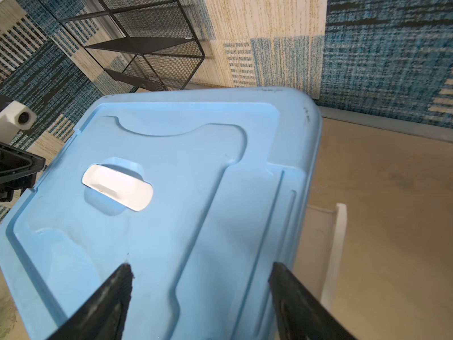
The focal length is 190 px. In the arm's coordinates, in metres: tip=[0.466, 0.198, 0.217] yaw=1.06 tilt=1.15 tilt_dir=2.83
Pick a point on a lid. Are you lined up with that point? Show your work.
Lid: pixel (168, 235)
Spot straight below the gripper: (218, 284)
Error right in the image ≈ -0.039 m
Error up in the image ≈ 0.033 m
Image right, in the arm's axes = (cos(yaw), sin(yaw)) = (cos(1.06), sin(1.06)) = (0.489, 0.872)
Image up, in the arm's axes = (-sin(yaw), cos(yaw)) = (-0.872, 0.489)
Move = error right * image right + error up * image up = -0.039 * (0.489, 0.872) + 0.033 * (-0.872, 0.489) = (-0.048, -0.018) m
New position = tip + move = (0.466, 0.198) + (-0.048, -0.018) = (0.418, 0.180) m
Length of the move = sqrt((-0.048)^2 + (-0.018)^2) = 0.051 m
Lined up (within 0.02 m)? 0.051 >= 0.02, so no
